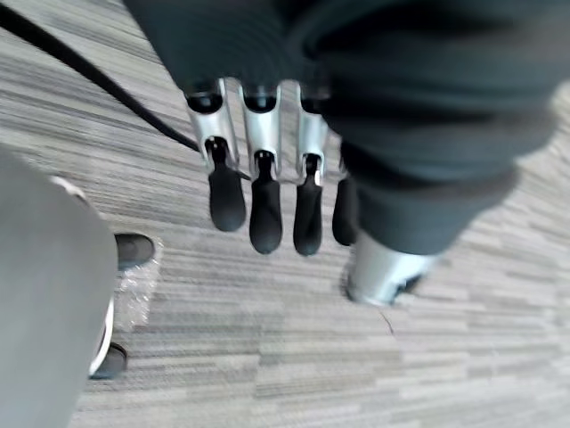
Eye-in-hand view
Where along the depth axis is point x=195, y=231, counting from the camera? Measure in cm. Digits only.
58.2
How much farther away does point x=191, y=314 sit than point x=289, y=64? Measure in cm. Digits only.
50.1
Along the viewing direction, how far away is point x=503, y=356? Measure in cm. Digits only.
106.4
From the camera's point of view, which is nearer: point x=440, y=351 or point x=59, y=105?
point x=59, y=105
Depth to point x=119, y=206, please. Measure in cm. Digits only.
51.9
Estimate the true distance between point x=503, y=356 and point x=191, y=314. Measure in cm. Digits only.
120.2
